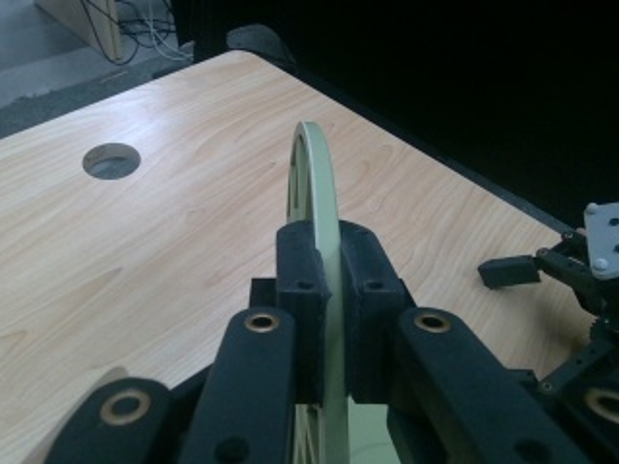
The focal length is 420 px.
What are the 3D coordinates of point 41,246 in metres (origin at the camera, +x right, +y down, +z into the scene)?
(-0.198, 0.011, 0.295)

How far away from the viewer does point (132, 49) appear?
1.59m

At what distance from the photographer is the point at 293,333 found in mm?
69

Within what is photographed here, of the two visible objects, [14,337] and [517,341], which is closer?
[14,337]

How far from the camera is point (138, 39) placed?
5.377 ft

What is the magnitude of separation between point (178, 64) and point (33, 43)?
0.55 meters

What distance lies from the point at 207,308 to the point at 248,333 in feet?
0.76

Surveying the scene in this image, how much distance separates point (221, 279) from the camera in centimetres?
30.8

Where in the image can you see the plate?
[316,184]

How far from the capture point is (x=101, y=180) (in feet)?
1.14

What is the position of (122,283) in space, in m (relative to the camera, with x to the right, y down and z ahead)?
(-0.133, 0.036, 0.289)

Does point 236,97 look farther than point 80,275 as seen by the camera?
Yes

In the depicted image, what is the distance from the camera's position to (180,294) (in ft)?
0.96

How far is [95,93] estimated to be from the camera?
54.13 inches

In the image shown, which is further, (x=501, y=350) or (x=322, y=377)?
(x=501, y=350)

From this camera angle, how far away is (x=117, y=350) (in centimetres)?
25.8

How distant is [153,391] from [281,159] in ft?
1.19

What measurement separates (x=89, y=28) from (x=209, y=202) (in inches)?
60.47
